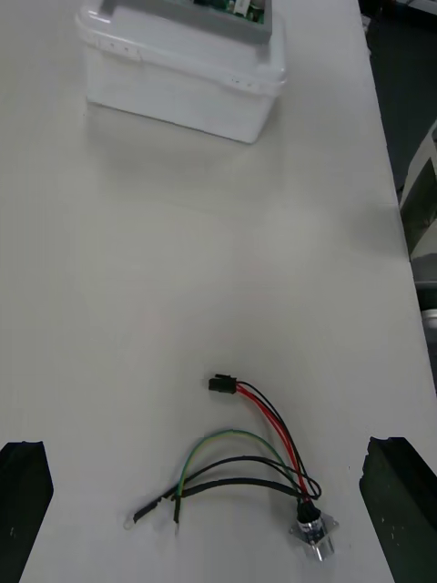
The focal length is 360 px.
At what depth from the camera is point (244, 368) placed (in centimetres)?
35.8

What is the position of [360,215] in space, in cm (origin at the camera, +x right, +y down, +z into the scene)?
(20.4, -10.6, 50.3)

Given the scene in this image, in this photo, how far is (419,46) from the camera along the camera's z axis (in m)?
2.411

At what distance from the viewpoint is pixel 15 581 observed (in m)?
0.079

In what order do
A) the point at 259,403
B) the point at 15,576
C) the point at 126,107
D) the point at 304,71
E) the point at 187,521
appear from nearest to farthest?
the point at 15,576, the point at 187,521, the point at 259,403, the point at 126,107, the point at 304,71

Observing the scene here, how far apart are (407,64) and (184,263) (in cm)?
265.7

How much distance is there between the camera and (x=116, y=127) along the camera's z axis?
1.533 feet

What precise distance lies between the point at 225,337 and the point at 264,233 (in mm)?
150

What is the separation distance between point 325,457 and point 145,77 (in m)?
0.461

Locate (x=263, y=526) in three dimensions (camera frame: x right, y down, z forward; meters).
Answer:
(0.041, 0.199, 0.298)

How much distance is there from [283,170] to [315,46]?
38.6 cm

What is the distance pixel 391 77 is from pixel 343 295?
2.320m

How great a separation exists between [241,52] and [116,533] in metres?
0.482

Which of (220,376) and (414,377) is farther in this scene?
(414,377)

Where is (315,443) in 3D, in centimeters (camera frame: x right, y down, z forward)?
(9.6, 14.7, 34.1)

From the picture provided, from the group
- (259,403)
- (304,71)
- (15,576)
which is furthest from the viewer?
(304,71)

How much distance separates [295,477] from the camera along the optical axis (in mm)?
320

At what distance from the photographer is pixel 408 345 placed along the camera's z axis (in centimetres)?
41.9

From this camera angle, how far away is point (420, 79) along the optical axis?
2.203 metres

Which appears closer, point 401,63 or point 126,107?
point 126,107

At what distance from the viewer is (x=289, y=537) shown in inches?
11.75

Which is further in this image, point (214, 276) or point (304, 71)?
point (304, 71)

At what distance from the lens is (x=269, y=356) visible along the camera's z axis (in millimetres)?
371
